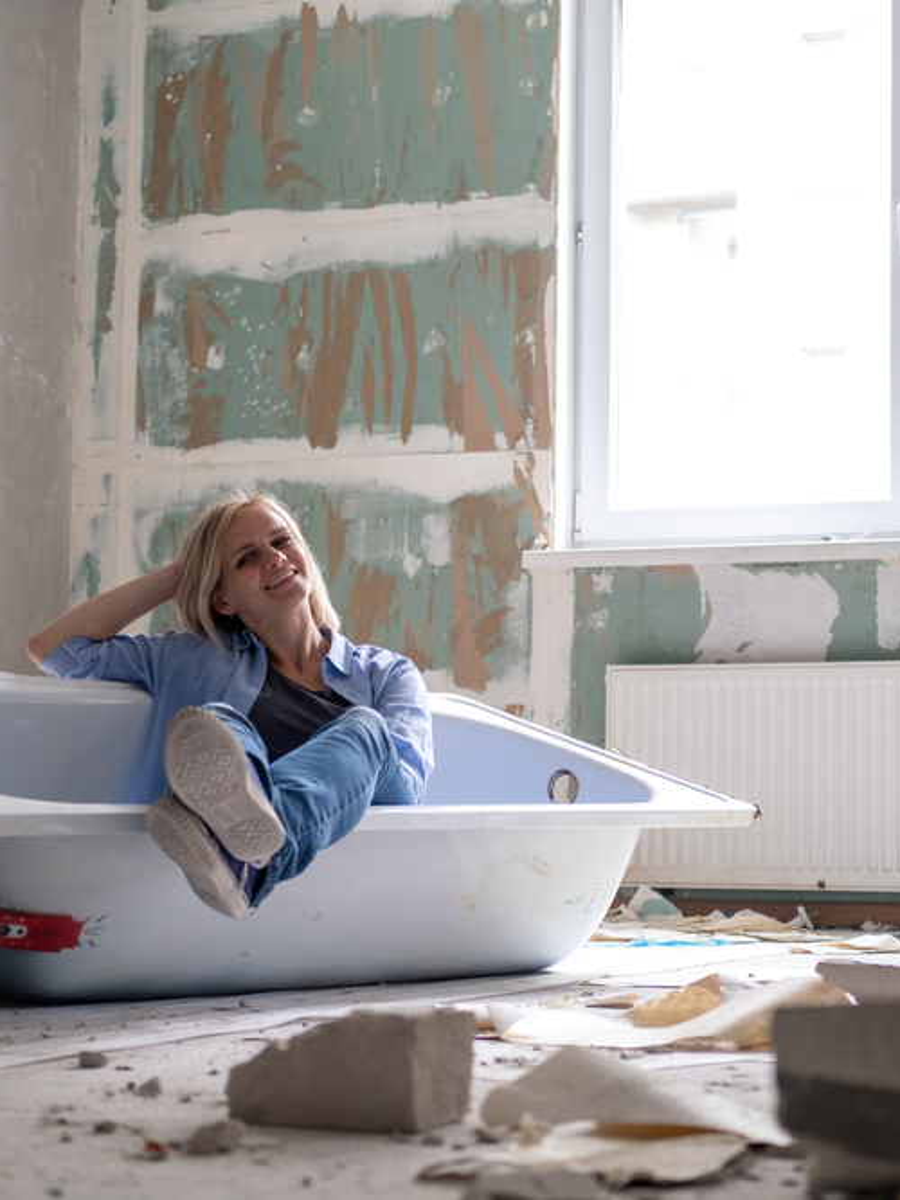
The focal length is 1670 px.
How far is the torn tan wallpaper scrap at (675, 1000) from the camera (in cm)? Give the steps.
Endpoints: (631, 1023), (721, 988)
Real size ≈ 10.8 cm
Size in the image = sqrt((721 - 631)^2 + (1023 - 988)^2) = 97 px
Depth = focal length * real size / size in the image = 1670 * 10.8 / 97 = 185.9 cm
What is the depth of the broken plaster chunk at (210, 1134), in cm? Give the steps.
Endpoints: (183, 1146), (245, 1131)
Real size ≈ 4.7 cm
Size in the image = sqrt((245 - 183)^2 + (1146 - 1131)^2) = 64 px
Depth = focal length * real size / size in the image = 1670 * 4.7 / 64 = 122.6 cm
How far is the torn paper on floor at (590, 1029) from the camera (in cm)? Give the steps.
Endpoints: (496, 1029), (850, 1000)
Real size ≈ 37.8 cm
Size in the image = sqrt((850 - 496)^2 + (1029 - 1000)^2) = 355 px
Depth = focal length * real size / size in the image = 1670 * 37.8 / 355 = 177.8 cm
